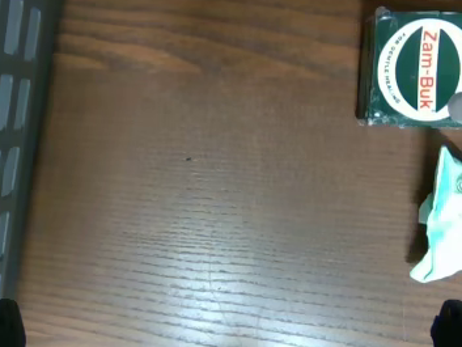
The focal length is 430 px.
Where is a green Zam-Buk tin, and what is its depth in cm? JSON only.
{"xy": [423, 51], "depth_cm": 23.3}
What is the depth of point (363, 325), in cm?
27.4
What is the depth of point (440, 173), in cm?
23.1
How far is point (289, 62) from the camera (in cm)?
26.1
